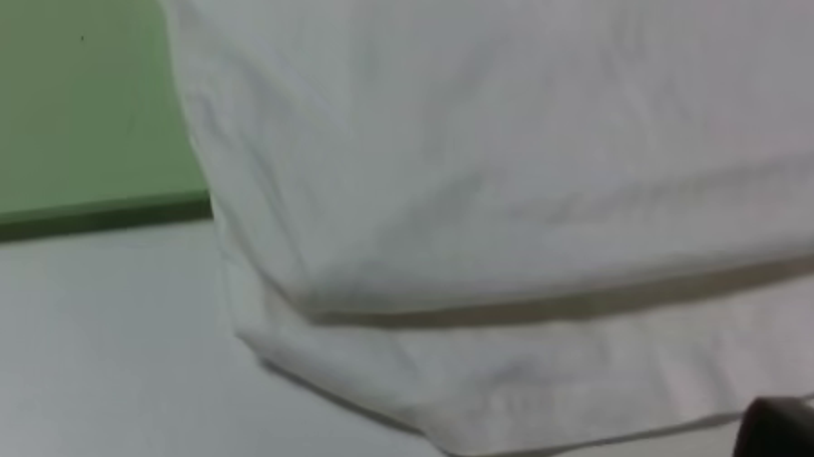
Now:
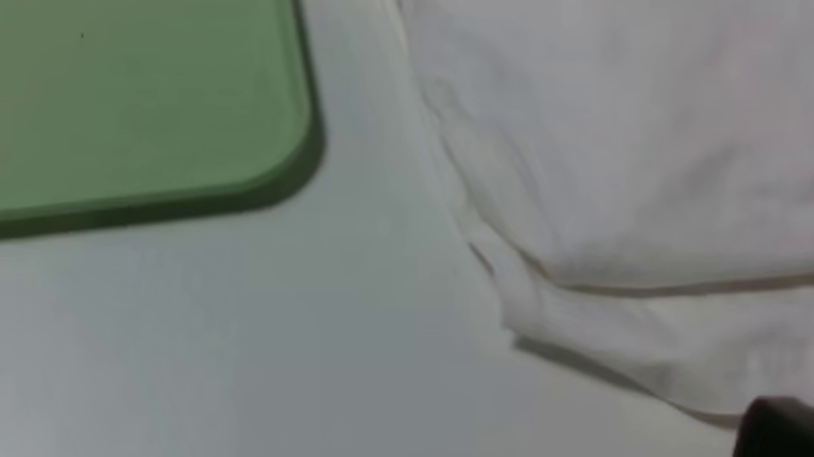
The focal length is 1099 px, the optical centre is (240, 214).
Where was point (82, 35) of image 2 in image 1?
[83, 38]
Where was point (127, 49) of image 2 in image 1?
[128, 53]
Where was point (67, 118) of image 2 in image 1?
[68, 122]
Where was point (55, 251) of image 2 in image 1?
[55, 254]
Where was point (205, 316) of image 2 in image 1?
[204, 319]
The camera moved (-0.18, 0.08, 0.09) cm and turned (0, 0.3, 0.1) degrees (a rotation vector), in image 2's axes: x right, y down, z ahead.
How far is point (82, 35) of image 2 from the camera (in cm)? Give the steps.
In image 1: (83, 38)
Lens distortion: small
Corrected for the turn = (83, 38) rotated by (0, -0.3, -0.1) degrees = (77, 38)
Parallax in x = 77 − 82 = -5 px, too small to triangulate
Depth by eye ≈ 32.6 cm
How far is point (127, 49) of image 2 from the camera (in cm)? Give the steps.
In image 1: (128, 53)
Lens distortion: small
Corrected for the turn = (128, 53) rotated by (0, -0.3, -0.1) degrees = (122, 53)
Parallax in x = 122 − 127 = -5 px, too small to triangulate
Depth by eye ≈ 32.3 cm
